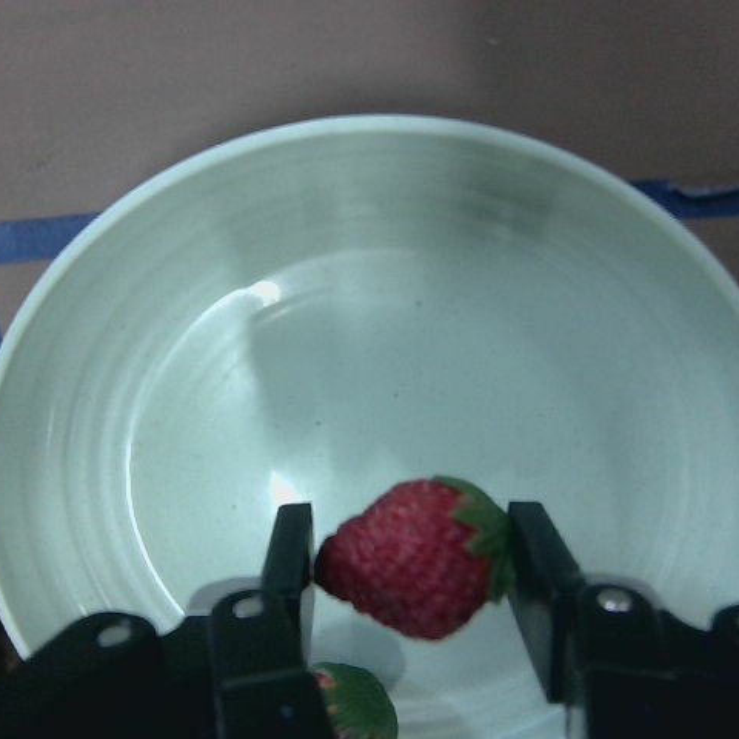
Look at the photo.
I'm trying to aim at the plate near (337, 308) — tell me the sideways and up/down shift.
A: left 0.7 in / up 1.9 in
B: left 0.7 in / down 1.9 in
A
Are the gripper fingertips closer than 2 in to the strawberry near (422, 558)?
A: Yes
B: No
A
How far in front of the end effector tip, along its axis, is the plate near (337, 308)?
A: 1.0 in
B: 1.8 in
A
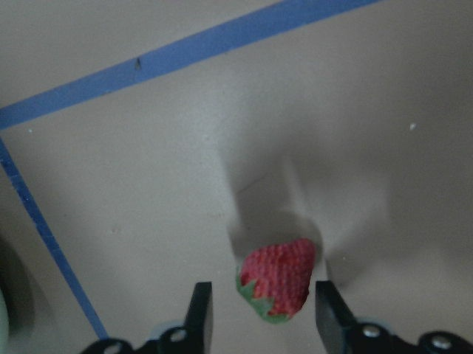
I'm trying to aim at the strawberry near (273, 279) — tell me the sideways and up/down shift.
right 0.1 in / up 0.7 in
